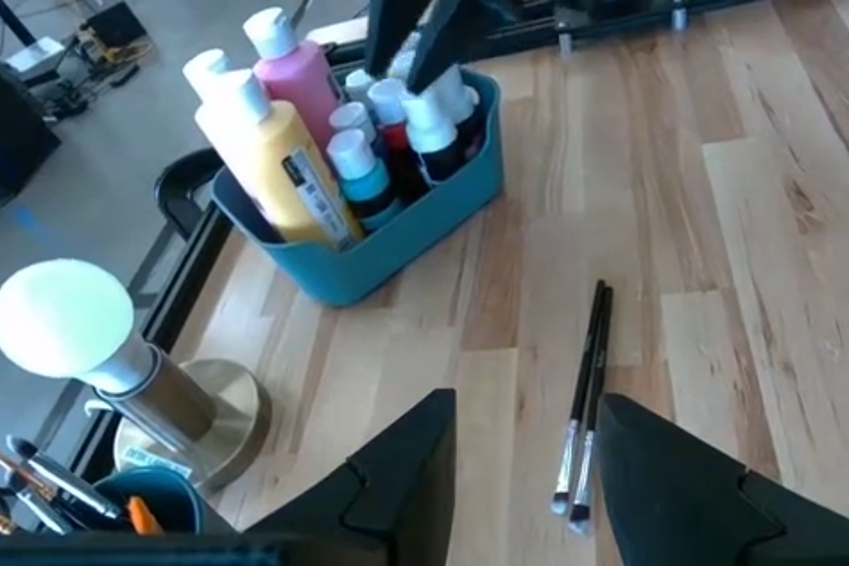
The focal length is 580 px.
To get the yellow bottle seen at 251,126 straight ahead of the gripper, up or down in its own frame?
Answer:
up
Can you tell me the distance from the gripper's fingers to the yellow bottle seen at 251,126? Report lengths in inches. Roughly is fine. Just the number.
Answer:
12
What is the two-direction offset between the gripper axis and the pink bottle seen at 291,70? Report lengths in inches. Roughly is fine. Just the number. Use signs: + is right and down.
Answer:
[-5, -3]
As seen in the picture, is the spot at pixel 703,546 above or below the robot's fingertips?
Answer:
below
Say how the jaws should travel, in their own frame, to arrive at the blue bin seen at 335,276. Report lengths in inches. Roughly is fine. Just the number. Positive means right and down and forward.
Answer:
[-4, 2, 11]
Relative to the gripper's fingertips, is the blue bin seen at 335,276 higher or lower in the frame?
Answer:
higher
